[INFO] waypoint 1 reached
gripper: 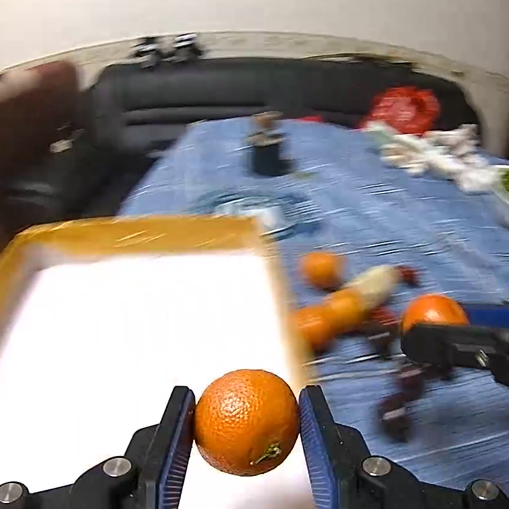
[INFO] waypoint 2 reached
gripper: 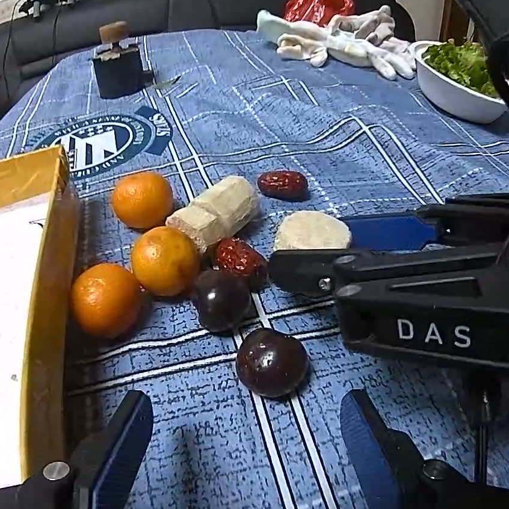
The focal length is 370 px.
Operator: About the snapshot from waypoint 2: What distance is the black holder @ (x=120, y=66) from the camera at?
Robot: In camera coordinates, the black holder @ (x=120, y=66) has a depth of 0.339 meters.
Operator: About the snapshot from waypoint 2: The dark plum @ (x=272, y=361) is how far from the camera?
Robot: The range from the camera to the dark plum @ (x=272, y=361) is 0.137 meters.
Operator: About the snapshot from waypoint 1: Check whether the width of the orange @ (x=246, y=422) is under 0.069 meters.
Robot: yes
